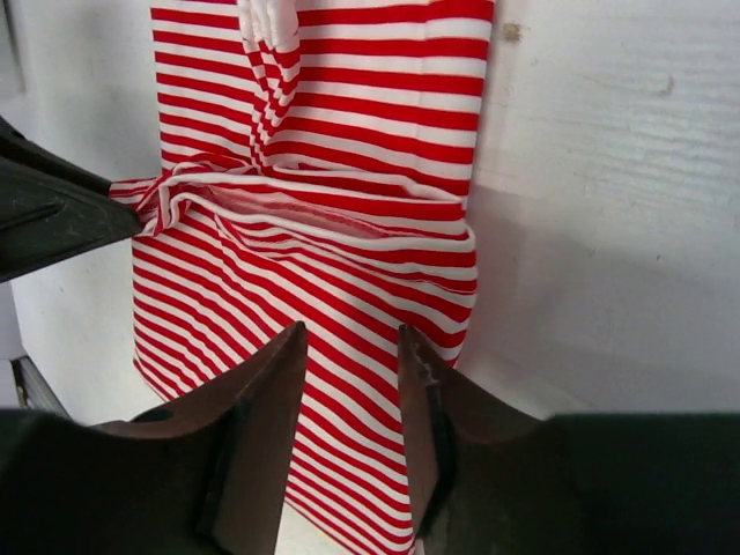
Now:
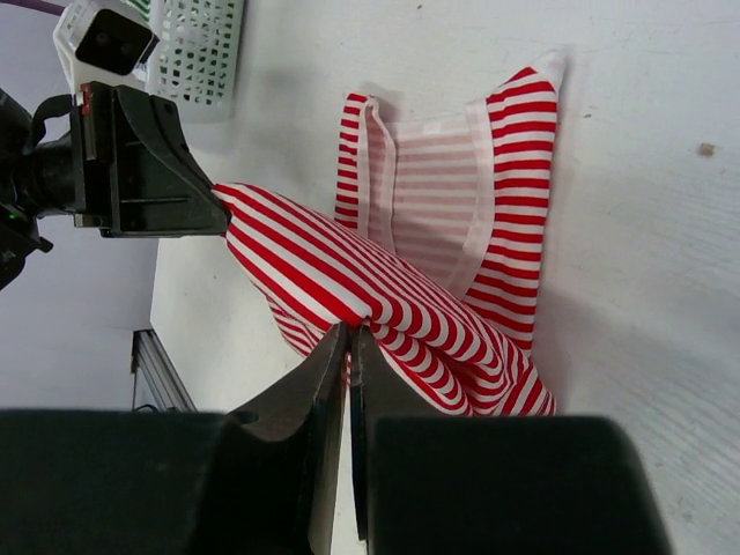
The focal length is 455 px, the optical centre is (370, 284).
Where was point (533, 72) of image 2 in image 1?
out of view
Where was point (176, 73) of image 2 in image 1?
out of view
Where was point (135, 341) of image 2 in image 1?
[17, 370]
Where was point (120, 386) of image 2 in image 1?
hidden
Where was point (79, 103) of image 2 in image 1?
out of view
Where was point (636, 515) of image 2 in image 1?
on the gripper
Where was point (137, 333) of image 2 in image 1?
[15, 362]
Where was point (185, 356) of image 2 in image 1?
[63, 381]
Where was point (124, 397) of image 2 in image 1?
hidden
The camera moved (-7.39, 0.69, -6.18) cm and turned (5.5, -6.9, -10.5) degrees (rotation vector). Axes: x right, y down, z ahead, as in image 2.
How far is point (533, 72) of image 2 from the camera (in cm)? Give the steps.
In image 1: out of view, so can't triangulate
Depth by eye ≈ 23.7 cm
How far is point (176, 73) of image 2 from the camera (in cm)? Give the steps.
In image 1: out of view, so can't triangulate
Depth by eye ≈ 47.7 cm
